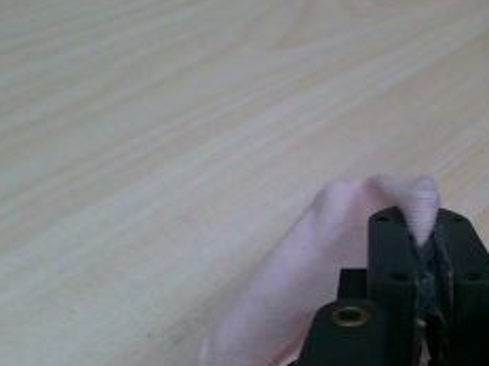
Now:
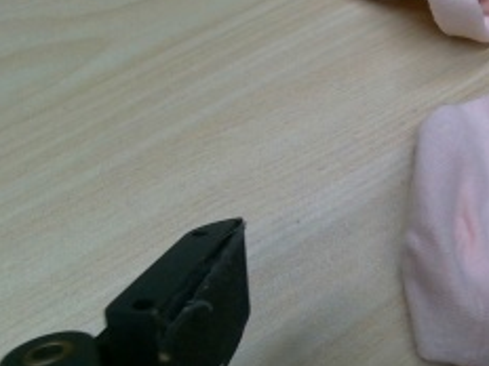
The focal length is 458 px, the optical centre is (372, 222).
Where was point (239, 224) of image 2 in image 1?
on the gripper
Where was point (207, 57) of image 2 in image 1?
out of view
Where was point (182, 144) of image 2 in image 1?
out of view
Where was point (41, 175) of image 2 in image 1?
out of view
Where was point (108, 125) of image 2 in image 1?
out of view
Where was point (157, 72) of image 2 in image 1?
out of view
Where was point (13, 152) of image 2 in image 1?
out of view
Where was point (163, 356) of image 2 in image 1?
on the gripper
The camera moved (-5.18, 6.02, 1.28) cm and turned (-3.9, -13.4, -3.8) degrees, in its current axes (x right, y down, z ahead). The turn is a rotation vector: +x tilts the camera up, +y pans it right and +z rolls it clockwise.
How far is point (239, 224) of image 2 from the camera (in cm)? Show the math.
Same point in image 1: it moves with the camera, so can't triangulate
Estimated depth ≈ 9.1 cm
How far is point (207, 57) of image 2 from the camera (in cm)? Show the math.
Same point in image 1: out of view, so can't triangulate
Estimated depth ≈ 15.7 cm
